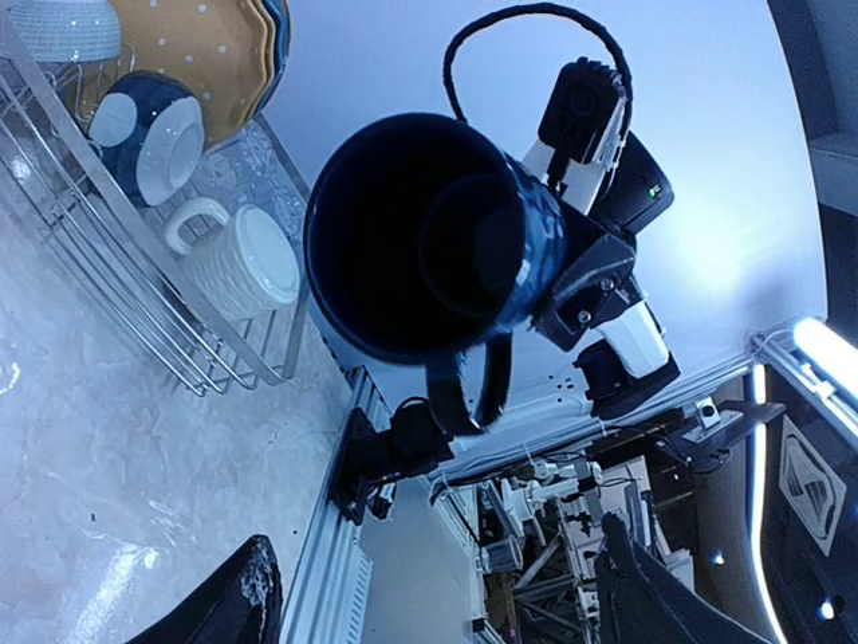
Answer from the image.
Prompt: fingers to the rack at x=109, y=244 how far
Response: 39.6cm.

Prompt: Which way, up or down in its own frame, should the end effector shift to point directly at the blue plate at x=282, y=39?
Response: Up.

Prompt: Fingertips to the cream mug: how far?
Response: 33.2cm.

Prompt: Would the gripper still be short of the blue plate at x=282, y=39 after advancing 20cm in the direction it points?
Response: Yes.

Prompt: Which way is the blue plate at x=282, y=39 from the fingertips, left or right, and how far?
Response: Left 13.8cm.

